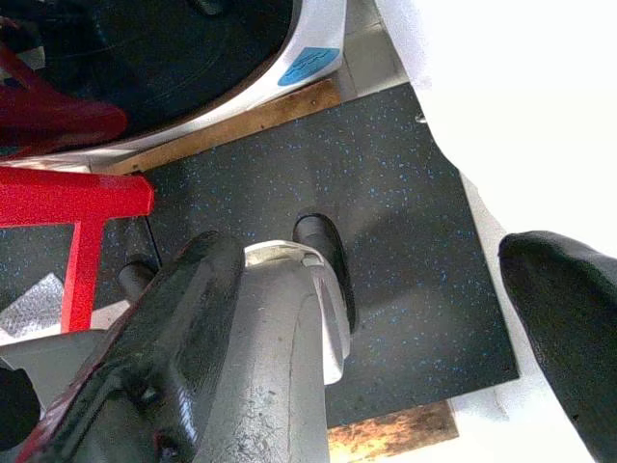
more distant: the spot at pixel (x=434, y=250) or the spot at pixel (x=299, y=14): the spot at pixel (x=434, y=250)
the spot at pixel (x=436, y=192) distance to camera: 23 inches
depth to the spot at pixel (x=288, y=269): 8 inches
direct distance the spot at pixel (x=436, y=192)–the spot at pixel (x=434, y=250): 3 inches
